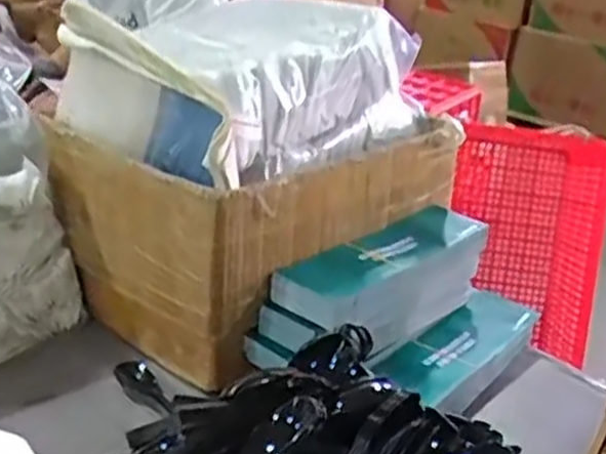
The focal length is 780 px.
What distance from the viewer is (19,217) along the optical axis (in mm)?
806

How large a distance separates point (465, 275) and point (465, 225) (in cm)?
5.9

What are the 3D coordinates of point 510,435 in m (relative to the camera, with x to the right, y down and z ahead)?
(0.197, 0.199, 0.724)

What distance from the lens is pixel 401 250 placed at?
0.84m

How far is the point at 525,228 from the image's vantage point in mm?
1915

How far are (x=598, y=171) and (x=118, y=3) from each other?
109.0 centimetres

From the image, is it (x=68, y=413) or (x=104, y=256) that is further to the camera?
(x=104, y=256)

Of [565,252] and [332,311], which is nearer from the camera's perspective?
[332,311]

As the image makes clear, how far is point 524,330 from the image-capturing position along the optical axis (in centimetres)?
84.0

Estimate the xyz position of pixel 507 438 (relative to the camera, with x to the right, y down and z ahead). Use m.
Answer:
(0.193, 0.201, 0.721)

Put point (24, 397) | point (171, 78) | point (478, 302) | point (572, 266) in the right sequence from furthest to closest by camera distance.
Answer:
point (572, 266) > point (478, 302) > point (24, 397) > point (171, 78)

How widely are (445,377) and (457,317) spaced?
0.446 feet

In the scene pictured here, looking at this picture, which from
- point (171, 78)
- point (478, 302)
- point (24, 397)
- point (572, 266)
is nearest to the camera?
point (171, 78)

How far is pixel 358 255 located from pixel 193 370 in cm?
20.5

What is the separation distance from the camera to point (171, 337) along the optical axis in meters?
0.80

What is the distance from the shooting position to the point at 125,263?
801 mm

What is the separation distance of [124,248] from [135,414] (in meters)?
0.16

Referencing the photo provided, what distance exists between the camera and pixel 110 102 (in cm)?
80.7

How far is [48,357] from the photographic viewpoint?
0.86m

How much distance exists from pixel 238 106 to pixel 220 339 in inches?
8.79

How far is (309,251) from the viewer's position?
81.7cm

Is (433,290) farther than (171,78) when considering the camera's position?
Yes

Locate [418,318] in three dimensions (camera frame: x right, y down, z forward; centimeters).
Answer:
(12.9, 10.2, 85.8)
